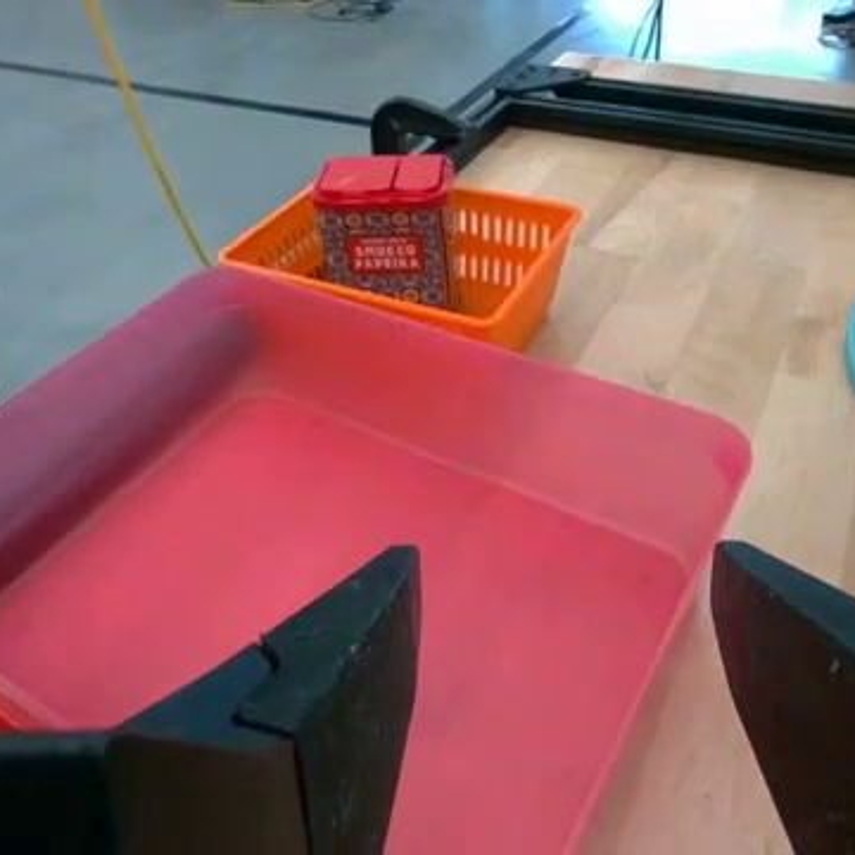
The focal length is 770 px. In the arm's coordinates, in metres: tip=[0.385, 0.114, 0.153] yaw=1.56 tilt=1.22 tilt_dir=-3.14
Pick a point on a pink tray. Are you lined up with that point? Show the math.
Pink tray: at (317, 547)
Going straight down, the gripper lands: below the picture
Error right in the picture: about -0.086 m
Error up in the picture: about 0.137 m
Picture right, in the arm's axes = (cos(yaw), sin(yaw)) = (cos(1.56), sin(1.56)) = (0.011, 1.000)
Picture up, in the arm's axes = (-sin(yaw), cos(yaw)) = (-1.000, 0.011)
Move = error right * picture right + error up * picture up = -0.086 * (0.011, 1.000) + 0.137 * (-1.000, 0.011) = (-0.138, -0.084) m
Goal = tip + move = (0.385, 0.114) + (-0.138, -0.084) = (0.247, 0.030) m
Distance to move = sqrt((-0.138)^2 + (-0.084)^2) = 0.162 m
Lined up (within 0.02 m)? 0.162 >= 0.02, so no
